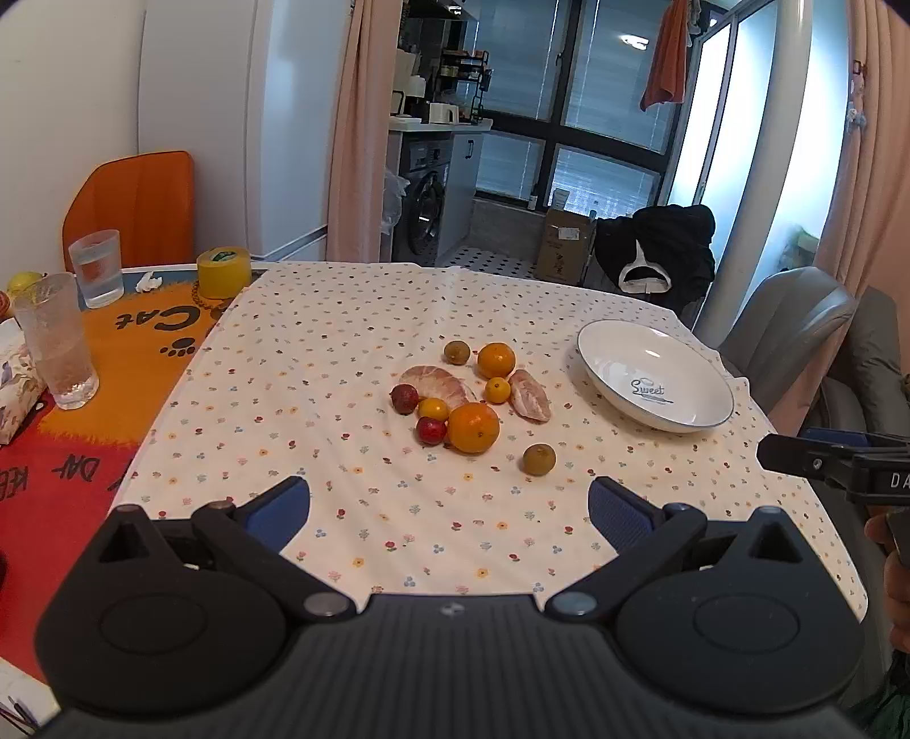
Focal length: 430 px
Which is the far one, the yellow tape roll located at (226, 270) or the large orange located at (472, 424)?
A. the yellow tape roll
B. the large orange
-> A.
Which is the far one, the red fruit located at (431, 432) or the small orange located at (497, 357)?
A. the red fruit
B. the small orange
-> B.
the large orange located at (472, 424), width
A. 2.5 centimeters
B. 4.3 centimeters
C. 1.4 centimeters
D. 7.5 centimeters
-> B.
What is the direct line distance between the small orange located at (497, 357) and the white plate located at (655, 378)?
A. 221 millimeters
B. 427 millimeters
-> A.
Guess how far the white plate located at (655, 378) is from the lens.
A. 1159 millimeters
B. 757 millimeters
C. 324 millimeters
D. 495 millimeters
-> D.
